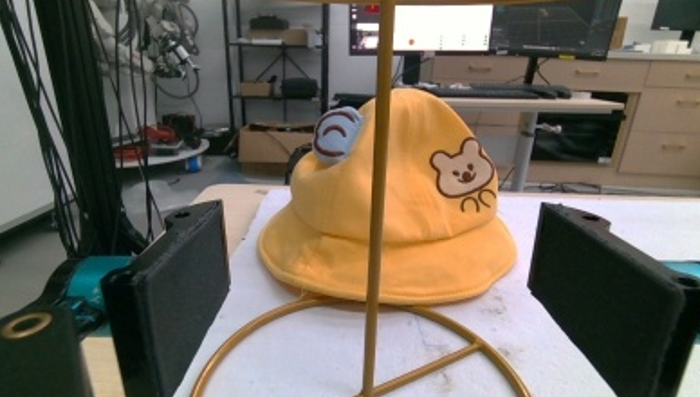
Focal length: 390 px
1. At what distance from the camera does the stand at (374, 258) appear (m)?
0.156
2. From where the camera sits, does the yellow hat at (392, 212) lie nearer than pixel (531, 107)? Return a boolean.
true
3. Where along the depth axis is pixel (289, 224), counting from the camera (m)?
0.304
